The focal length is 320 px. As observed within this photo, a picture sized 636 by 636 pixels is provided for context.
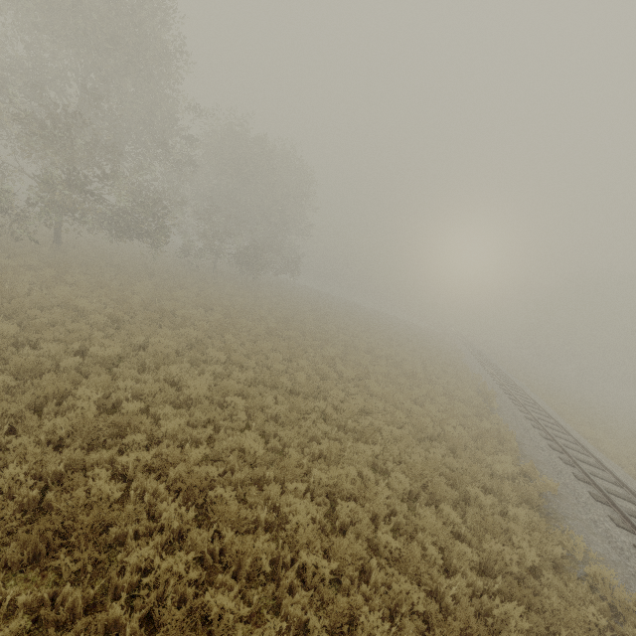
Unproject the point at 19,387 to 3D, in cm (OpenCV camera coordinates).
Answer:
(-706, 163, 752)

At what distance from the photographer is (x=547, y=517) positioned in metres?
9.14

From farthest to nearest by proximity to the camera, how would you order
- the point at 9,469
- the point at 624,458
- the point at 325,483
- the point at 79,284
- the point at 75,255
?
the point at 75,255 → the point at 624,458 → the point at 79,284 → the point at 325,483 → the point at 9,469

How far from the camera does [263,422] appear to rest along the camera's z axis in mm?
8766

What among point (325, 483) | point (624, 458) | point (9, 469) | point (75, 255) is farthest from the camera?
point (75, 255)

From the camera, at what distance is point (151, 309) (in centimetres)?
1584

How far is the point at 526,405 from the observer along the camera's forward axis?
2020cm

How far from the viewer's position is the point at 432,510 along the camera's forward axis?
761 cm

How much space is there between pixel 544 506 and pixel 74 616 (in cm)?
1153

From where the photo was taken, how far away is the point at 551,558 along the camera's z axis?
7695mm

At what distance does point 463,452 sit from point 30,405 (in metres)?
12.0

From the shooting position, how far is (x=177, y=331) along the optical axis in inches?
538

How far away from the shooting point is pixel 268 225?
3497 centimetres

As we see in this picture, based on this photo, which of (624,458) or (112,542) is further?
(624,458)

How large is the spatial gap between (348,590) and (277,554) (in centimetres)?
130

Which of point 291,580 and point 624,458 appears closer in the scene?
point 291,580

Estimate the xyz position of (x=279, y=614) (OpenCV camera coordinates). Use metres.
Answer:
(-0.55, 4.25, 4.56)

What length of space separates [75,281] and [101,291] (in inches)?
120

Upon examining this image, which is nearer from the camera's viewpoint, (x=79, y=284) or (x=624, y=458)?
(x=79, y=284)

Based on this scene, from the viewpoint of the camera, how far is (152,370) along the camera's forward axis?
33.1 ft

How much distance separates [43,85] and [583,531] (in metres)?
30.0
